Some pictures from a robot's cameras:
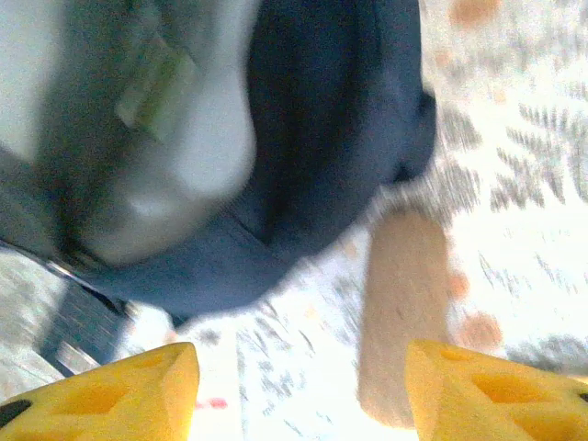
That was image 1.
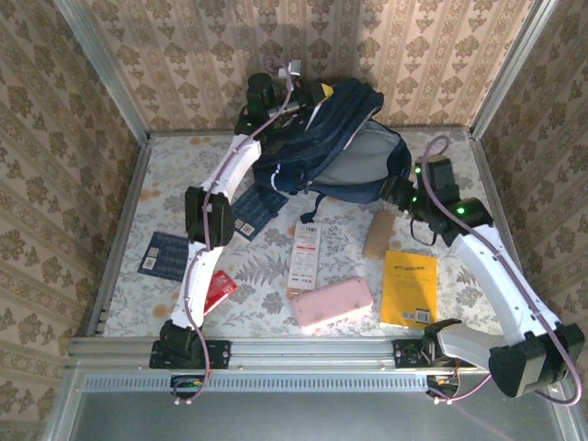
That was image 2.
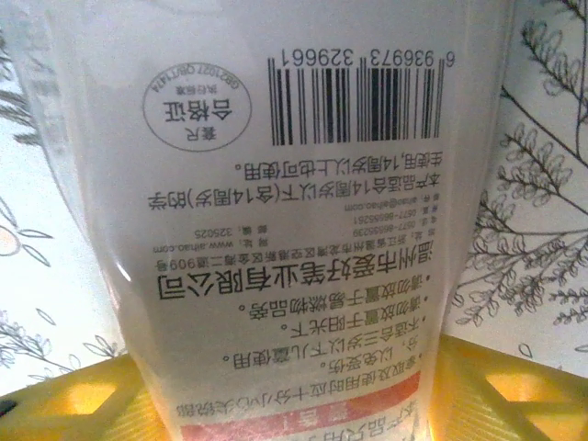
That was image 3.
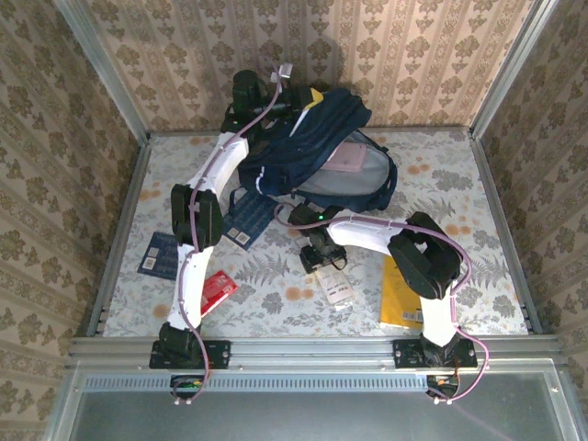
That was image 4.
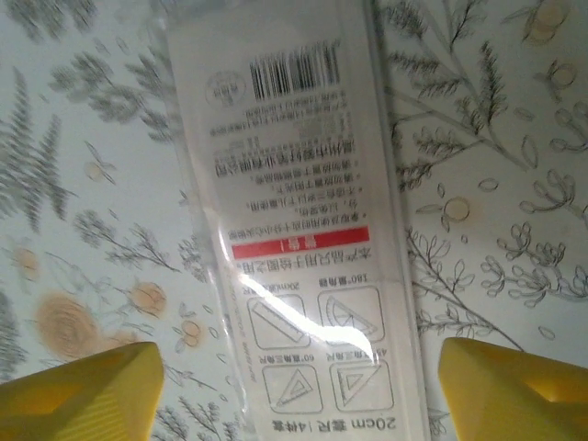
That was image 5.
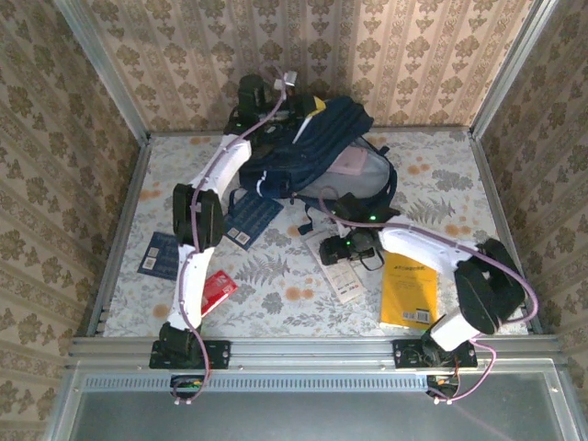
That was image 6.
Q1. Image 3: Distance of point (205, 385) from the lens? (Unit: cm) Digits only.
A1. 6.8

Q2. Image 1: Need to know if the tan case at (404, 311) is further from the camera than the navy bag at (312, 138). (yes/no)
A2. Yes.

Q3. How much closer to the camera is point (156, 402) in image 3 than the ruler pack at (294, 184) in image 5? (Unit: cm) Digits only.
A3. 7.6

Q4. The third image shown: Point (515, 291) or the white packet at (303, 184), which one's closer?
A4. white packet at (303, 184)

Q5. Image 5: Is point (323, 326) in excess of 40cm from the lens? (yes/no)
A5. No.

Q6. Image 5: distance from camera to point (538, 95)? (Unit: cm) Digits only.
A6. 12.1

